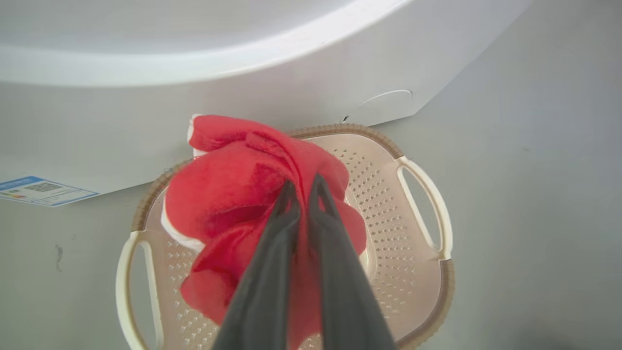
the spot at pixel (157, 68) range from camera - 7.4 inches
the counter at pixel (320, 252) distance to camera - not visible
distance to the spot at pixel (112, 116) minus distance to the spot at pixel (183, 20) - 1.7 inches
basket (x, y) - (384, 194)
